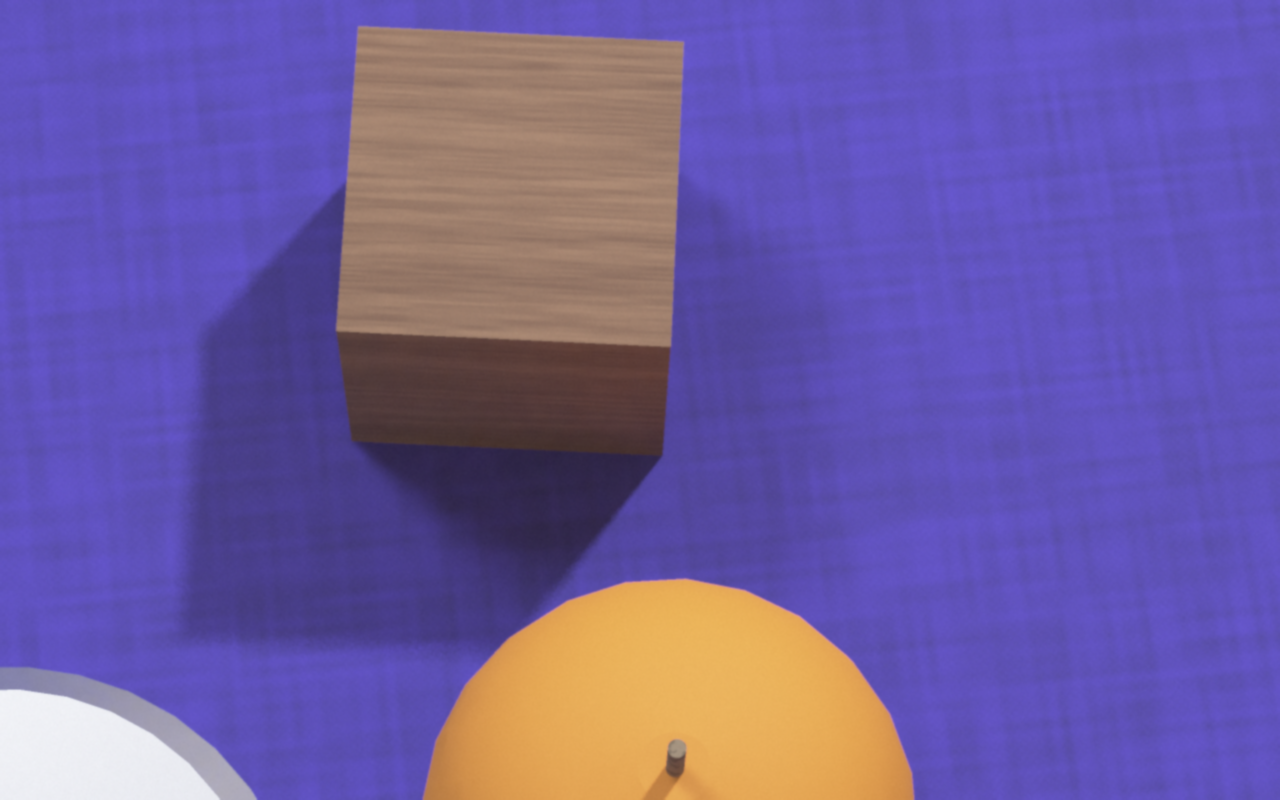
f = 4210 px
(1) Estimate depth: the block @ (x=510, y=240). Give it in inches. No need to be exact. Leave out the unit.
Solution: 23
(2) From the camera, how far is the point at (x=332, y=138) in inches? No need to be exact. Leave out the unit.
Solution: 26
(3) distance from camera to the point at (x=450, y=295) in inches? No need to be exact. Leave out the unit.
Solution: 23
(4) Kindly provide the distance between the point at (x=836, y=747) and the block @ (x=510, y=240). Give it in inches. No need to be exact. Leave out the unit.
Solution: 4
(5) What's the camera depth reading for the point at (x=1175, y=225) in inches? No need to be exact. Leave out the unit.
Solution: 26
(6) How far is the point at (x=705, y=325) from where the picture was taken in inches? No need to be exact. Leave out the unit.
Solution: 25
